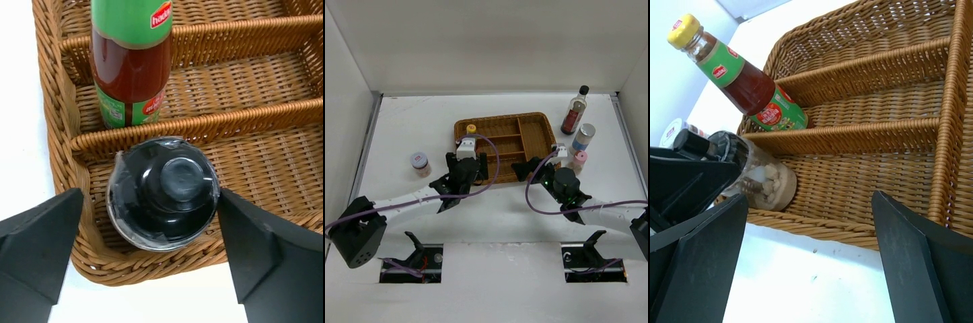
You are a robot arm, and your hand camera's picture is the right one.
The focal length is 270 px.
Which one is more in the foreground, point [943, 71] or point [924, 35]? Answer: point [943, 71]
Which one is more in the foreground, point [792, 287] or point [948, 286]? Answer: point [948, 286]
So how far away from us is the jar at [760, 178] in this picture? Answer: 0.284 metres
